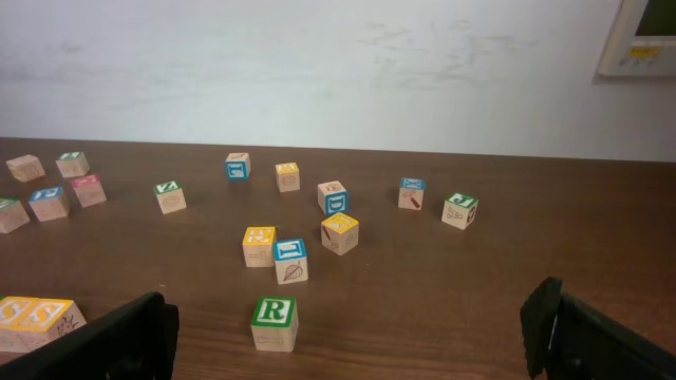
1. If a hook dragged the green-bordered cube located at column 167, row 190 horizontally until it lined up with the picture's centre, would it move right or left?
right
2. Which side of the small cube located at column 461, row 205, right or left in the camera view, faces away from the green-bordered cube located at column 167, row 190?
right
